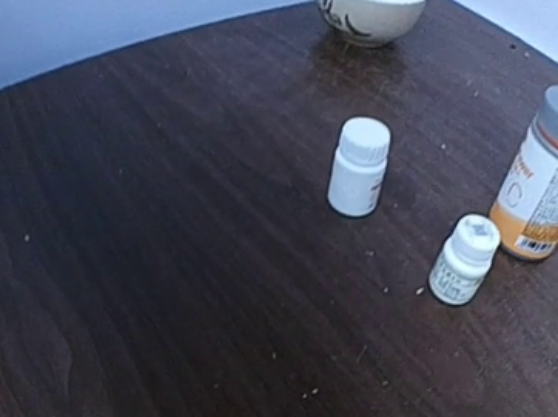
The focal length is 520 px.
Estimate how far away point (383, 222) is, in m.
0.331
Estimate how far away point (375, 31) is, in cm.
44.9
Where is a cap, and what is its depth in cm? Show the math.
Pixel: (364, 140)
Opposite edges: (341, 135), (388, 147)
Size in pixels = √((388 − 341)² + (147 − 135)²) = 49 px
Actual size ≈ 2.8 cm
Depth = focal length × actual size / size in pixels = 520 × 2.8 / 49 = 29.7 cm
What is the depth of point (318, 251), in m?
0.315
